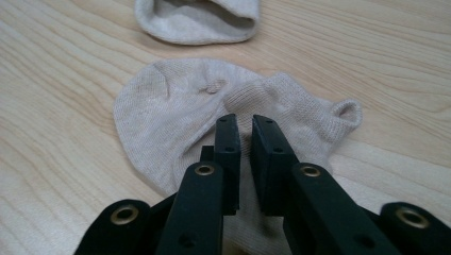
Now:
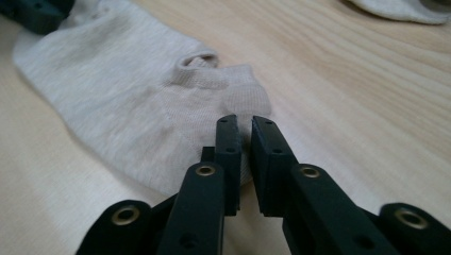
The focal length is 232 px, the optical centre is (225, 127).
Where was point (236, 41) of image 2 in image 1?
[15, 109]
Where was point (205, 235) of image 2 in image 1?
on the gripper
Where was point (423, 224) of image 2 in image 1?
on the gripper
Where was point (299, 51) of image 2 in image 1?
[88, 105]
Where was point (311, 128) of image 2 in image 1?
[80, 204]
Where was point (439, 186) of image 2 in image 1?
hidden
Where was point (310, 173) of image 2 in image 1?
on the gripper
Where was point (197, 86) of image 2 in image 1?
out of view
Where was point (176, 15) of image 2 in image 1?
out of view
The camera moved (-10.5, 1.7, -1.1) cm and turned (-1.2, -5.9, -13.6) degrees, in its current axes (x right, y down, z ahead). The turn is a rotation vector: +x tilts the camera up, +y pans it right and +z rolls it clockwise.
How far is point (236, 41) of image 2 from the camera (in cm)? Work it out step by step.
Same point in image 1: (15, 109)
Lens distortion: small
Corrected for the turn = (15, 109) rotated by (1.2, 5.9, 13.6) degrees = (64, 63)
Disparity in x = 64 - 236 = -172 px
Pixels from centre = 64 - 225 = -161 px
Depth = (focal length × move right - pixels from centre × move ahead) / disparity = (232 × (-10.5) - (-161) × (-1.1)) / (-172) = (-2436 - 177.1) / (-172) = -2613.1 / (-172) = 15.2 cm
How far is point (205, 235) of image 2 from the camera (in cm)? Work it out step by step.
Same point in image 1: it moves with the camera, so can't triangulate
Estimated depth ≈ 4.7 cm
